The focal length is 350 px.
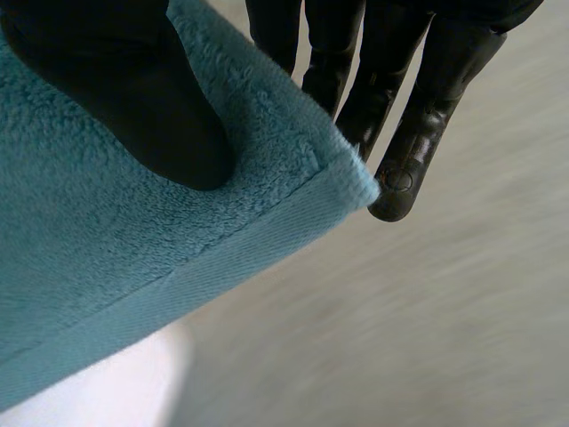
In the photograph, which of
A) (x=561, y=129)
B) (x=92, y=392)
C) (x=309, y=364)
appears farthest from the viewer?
(x=309, y=364)

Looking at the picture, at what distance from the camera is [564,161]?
57.0 cm

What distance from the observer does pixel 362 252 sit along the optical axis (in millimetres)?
612

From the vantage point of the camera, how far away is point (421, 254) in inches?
24.14

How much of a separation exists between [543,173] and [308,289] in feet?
1.443

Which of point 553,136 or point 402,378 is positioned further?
point 402,378

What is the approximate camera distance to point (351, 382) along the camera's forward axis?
68.4 centimetres

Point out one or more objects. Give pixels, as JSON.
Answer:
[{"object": "blue towel", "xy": [108, 258]}]

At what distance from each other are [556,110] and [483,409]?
0.582 meters

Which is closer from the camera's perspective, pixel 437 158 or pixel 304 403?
pixel 437 158

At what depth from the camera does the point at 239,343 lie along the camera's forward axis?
66.1 centimetres

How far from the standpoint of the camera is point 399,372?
26.69 inches

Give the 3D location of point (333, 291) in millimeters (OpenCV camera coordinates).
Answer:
(94, 145, 631)

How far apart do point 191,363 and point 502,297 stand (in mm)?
578

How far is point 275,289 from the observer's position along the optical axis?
63.0 centimetres

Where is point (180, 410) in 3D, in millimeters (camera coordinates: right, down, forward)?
(-205, 405, 704)

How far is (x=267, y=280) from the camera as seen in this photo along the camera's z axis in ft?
2.052

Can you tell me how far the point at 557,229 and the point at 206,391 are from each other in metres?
0.713
